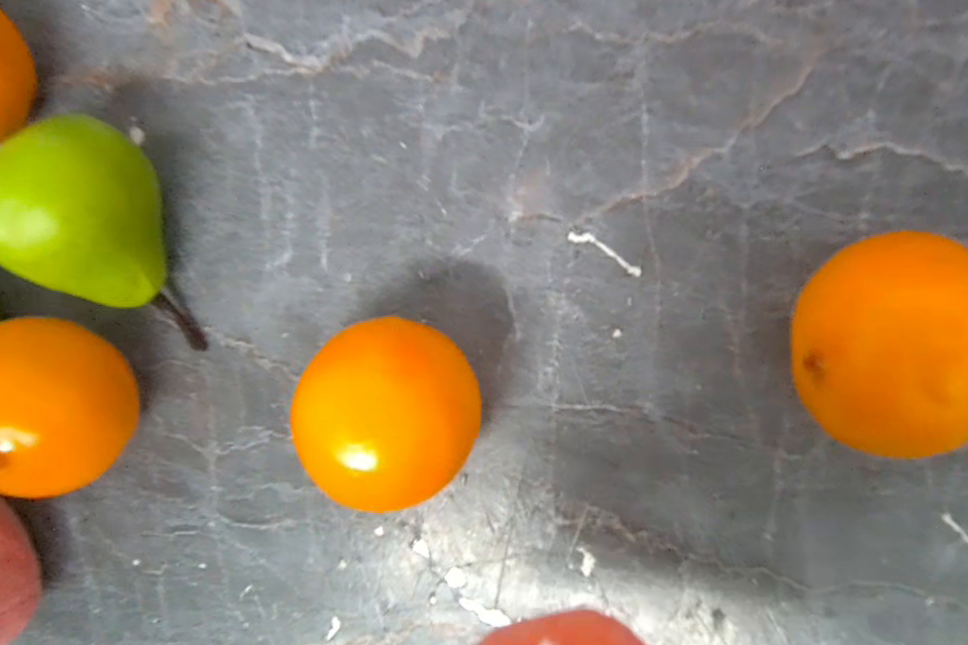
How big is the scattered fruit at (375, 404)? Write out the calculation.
True size ≈ 3.0 cm
Edge pixels: (319, 352), (453, 477)
Apparent size = √((453 − 319)² + (477 − 352)²) = 183 px
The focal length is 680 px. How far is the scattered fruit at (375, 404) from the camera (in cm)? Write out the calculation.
Distance from the camera = focal length × true size ÷ apparent size = 680 × 3.0 ÷ 183 = 11.1 cm
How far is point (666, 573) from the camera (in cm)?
13.5
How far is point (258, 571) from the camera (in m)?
0.149
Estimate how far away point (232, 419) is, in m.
0.146
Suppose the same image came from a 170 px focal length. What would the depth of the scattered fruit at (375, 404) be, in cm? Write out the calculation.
Distance from the camera = focal length × true size ÷ apparent size = 170 × 3.0 ÷ 183 = 2.8 cm
